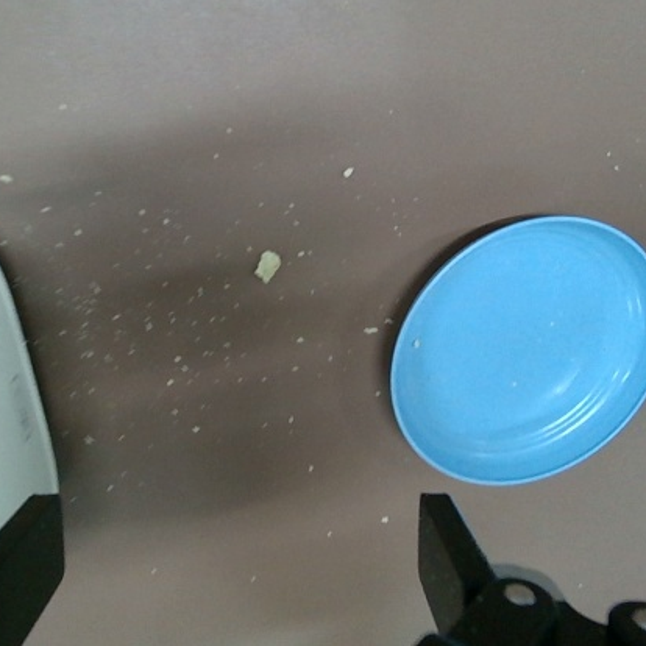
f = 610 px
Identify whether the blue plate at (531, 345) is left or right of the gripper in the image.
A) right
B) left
A

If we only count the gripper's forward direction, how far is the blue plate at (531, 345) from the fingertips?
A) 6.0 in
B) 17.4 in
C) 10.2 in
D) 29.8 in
C

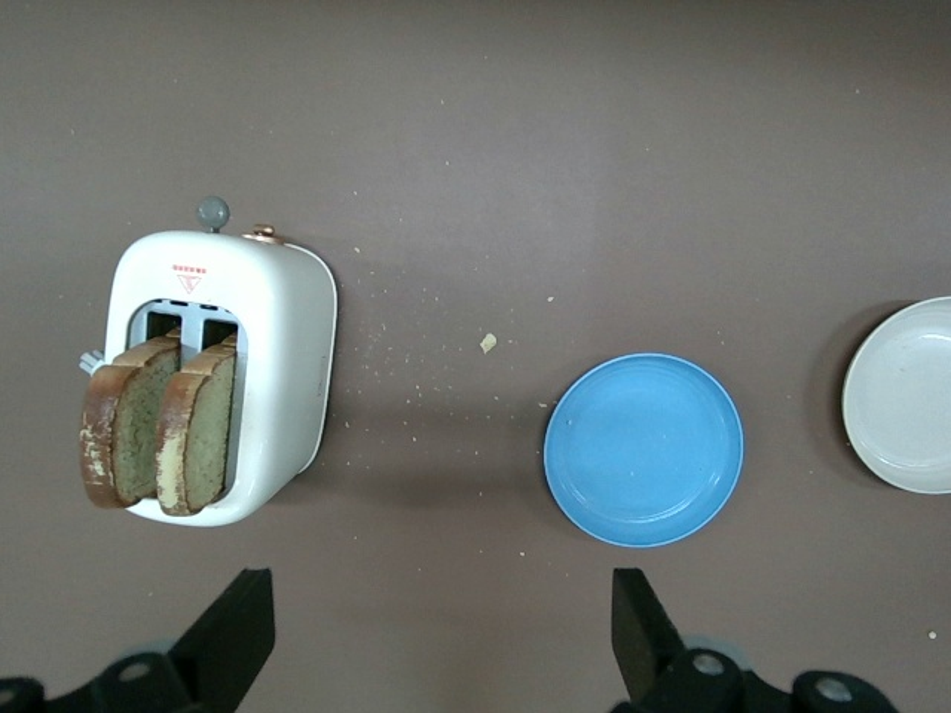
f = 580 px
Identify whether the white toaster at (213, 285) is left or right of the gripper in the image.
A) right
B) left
B

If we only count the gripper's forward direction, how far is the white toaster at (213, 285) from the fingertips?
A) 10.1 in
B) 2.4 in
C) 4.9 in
A

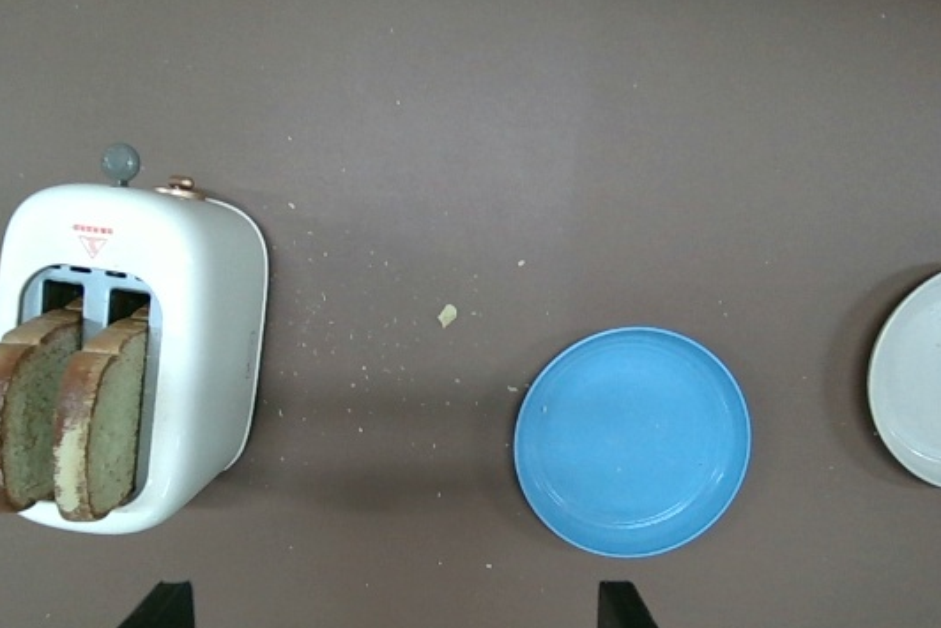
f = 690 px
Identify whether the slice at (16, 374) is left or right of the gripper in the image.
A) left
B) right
A

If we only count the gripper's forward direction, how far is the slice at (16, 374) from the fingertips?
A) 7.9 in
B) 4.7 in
A

